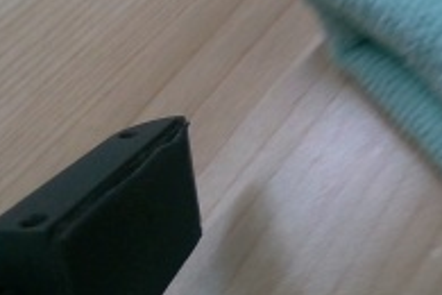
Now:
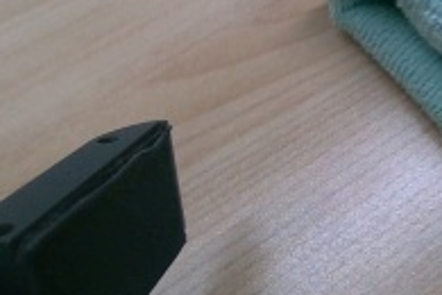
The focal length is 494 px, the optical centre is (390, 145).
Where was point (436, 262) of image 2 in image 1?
[158, 2]
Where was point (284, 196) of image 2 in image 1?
out of view
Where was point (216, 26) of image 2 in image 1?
out of view
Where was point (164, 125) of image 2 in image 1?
on the gripper
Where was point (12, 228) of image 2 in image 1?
on the gripper
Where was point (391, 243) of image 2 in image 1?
out of view
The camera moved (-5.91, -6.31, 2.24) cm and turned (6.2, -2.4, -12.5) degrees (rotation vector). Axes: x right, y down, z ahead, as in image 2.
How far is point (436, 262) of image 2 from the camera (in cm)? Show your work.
Same point in image 1: (158, 2)
Lens distortion: small
Without the rotation = (158, 2) rotated by (-6.2, 2.4, 12.5) degrees = (218, 18)
Parallax in y = 18 - 262 = -244 px
Pixels from centre = 18 - 145 = -127 px
Depth = (focal length * move down - pixels from centre * move ahead) / parallax = (494 * (-6.31) - (-127) * 2.24) / (-244) = (-3117.14 - (-284.48)) / (-244) = -2832.66 / (-244) = 11.6 cm
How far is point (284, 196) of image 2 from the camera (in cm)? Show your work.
Same point in image 1: out of view, so can't triangulate
Estimated depth ≈ 12.2 cm
